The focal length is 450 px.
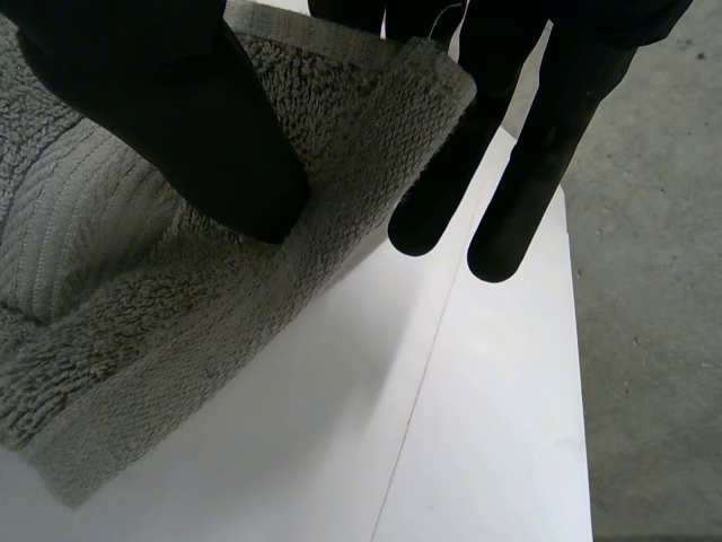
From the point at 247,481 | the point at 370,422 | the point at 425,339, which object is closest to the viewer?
the point at 247,481

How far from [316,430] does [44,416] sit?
0.323ft

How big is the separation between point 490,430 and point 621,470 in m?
0.904

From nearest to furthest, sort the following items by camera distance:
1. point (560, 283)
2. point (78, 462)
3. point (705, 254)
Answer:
1. point (78, 462)
2. point (560, 283)
3. point (705, 254)

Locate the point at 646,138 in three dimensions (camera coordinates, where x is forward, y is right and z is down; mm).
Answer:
(591, 389, -173)

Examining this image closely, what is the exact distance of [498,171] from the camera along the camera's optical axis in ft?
1.666

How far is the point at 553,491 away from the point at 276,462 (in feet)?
0.548

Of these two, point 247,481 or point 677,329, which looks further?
point 677,329

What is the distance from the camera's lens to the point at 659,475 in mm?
901

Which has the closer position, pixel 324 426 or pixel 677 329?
pixel 324 426

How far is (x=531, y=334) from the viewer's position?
0.332m

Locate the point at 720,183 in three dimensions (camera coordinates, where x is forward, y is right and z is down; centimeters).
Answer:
(58.9, 48.6, -11.2)

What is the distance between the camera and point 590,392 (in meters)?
0.852

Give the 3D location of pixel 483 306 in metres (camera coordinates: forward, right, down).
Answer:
(0.318, 0.090, 0.028)

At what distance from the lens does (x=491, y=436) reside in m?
0.244

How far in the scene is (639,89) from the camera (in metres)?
0.565

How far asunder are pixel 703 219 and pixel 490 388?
557 mm

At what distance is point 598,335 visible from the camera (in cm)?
77.9

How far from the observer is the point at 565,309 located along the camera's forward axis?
388mm

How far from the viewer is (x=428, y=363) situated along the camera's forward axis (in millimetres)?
251

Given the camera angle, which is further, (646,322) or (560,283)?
(646,322)

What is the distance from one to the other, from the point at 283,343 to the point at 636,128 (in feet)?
1.978

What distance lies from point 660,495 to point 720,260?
1.894 feet
